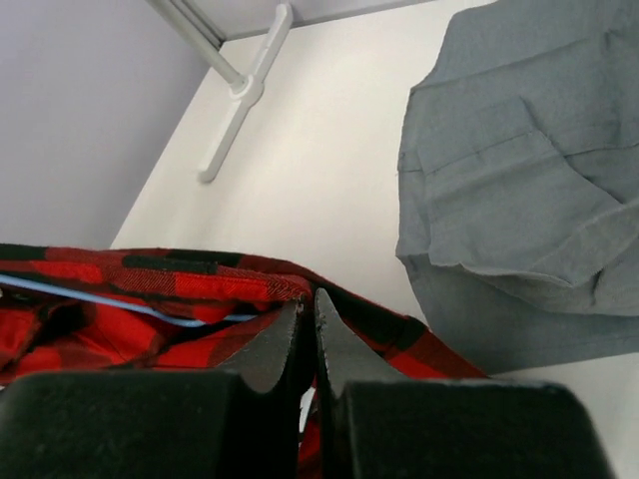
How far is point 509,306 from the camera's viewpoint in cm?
32.5

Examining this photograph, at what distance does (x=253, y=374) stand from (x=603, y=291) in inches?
10.89

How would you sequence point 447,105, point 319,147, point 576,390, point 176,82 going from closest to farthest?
point 576,390, point 447,105, point 319,147, point 176,82

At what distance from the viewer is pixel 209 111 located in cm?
75.3

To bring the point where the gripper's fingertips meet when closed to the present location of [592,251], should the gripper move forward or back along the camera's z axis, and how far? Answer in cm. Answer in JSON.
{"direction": "forward", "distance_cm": 11.7}

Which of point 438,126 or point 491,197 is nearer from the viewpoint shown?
point 491,197

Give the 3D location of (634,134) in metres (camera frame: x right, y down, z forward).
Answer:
(0.260, -0.090, 0.319)

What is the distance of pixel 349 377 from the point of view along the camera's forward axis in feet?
0.236

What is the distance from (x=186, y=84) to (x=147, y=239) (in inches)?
15.48

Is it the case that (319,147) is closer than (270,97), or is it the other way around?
(319,147)

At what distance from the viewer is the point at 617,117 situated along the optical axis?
0.335 m

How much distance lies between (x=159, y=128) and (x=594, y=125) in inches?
31.12

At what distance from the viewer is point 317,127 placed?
1.846 feet

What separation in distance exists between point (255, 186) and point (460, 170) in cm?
30.7

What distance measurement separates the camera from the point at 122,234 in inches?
29.22

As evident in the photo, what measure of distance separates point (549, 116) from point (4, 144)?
0.806 meters

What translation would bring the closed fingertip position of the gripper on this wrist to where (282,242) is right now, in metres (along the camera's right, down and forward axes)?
(-0.044, -0.020, 0.355)

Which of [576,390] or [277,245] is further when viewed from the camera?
[277,245]

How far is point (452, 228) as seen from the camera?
1.217ft

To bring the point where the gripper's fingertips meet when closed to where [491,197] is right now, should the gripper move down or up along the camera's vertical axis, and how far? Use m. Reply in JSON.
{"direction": "up", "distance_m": 0.063}

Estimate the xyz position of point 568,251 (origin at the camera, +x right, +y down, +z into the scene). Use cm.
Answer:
(17.8, 0.6, 27.7)

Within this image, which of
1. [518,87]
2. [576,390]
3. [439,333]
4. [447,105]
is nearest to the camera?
[576,390]

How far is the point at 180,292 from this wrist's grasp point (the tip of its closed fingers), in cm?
5.2

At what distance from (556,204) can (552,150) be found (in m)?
0.059

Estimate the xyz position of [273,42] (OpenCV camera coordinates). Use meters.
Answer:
(-0.083, -0.358, 0.694)

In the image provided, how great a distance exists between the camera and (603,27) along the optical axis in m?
0.376

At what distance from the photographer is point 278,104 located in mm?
638
